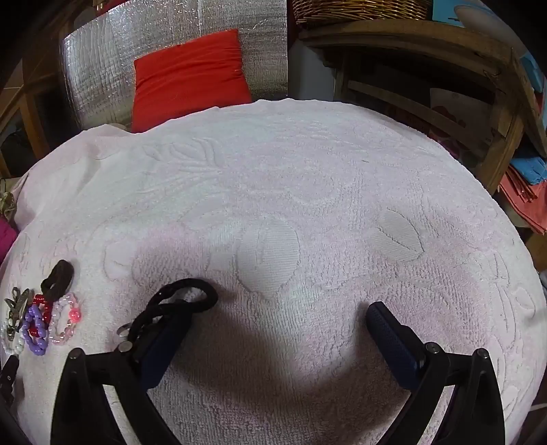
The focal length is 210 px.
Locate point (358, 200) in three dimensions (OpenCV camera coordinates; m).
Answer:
(0.068, -0.033, 0.164)

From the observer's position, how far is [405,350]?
6.4cm

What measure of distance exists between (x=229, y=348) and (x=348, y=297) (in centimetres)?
7.1

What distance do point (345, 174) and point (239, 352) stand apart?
17.4cm

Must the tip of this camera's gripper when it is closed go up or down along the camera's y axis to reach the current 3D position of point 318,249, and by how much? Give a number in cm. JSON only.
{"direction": "up", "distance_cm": 3.1}

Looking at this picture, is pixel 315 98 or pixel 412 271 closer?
pixel 412 271

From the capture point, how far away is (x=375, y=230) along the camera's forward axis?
0.14 m

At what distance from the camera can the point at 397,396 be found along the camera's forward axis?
7.2 cm

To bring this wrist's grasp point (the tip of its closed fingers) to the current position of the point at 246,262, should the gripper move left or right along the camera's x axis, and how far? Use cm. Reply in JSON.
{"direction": "left", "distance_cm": 2.0}

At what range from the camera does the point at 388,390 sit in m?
0.07

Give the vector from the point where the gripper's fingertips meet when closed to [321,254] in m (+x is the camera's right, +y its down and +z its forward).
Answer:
(0.027, -0.028, 0.002)

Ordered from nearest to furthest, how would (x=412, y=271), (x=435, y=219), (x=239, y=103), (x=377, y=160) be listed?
1. (x=412, y=271)
2. (x=435, y=219)
3. (x=377, y=160)
4. (x=239, y=103)

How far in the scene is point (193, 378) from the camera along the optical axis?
8.3cm

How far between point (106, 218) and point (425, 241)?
292 millimetres

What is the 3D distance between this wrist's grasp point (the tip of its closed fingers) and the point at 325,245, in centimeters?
4.6

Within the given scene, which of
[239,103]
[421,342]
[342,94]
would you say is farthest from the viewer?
[342,94]

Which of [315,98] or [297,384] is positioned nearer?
[297,384]

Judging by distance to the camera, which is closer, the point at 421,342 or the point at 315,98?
the point at 421,342

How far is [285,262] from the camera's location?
127mm

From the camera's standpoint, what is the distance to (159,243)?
0.14 m

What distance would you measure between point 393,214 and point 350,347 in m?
0.11

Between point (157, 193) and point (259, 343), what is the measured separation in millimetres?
166

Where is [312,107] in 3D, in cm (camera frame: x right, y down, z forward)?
(7.3, -27.0, 36.2)

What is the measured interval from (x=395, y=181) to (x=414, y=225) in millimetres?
62

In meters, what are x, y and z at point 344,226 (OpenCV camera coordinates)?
(0.049, -0.010, 0.146)

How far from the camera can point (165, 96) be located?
1.552 feet

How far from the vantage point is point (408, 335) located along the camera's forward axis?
71 mm
